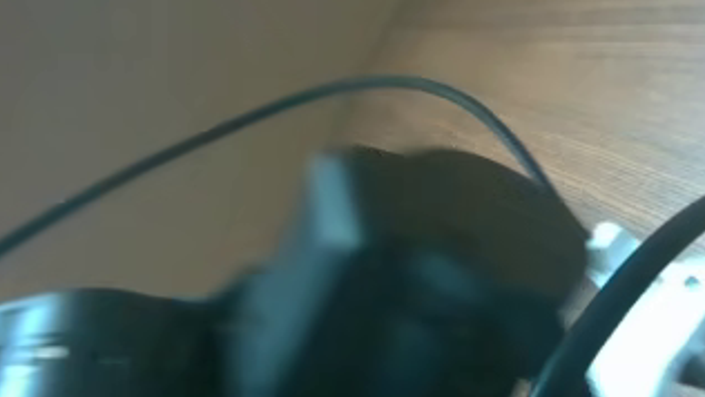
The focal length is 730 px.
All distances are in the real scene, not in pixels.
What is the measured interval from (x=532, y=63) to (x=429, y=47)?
19.1 cm

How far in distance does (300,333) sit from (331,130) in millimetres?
721

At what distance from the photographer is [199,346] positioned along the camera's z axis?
0.663 ft

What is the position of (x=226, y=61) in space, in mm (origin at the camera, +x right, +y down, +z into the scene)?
(-132, -150, 819)

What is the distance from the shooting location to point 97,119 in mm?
805

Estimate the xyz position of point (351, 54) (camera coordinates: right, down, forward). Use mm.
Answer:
(2, -168, 857)

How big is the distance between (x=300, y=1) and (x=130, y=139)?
23.4 centimetres

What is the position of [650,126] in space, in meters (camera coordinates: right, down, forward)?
(0.187, -0.045, 0.430)

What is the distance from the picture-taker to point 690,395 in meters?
0.335

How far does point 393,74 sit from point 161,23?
0.246 m

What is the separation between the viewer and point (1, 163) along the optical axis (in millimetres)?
797

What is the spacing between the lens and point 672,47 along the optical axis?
43.8 cm

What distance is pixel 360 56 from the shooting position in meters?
0.860

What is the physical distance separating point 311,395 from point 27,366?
0.207 feet

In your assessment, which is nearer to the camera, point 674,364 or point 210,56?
point 674,364

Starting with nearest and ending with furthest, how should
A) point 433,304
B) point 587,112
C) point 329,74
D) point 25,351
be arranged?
point 433,304, point 25,351, point 587,112, point 329,74

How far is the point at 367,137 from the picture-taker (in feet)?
2.600

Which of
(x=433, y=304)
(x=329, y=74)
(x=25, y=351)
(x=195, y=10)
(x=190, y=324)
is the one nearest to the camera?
(x=433, y=304)

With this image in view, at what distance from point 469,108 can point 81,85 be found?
409mm

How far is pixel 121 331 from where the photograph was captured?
19.0 cm

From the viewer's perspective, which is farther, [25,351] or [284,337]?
[25,351]

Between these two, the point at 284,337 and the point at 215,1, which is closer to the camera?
the point at 284,337

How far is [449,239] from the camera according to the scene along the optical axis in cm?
14.8
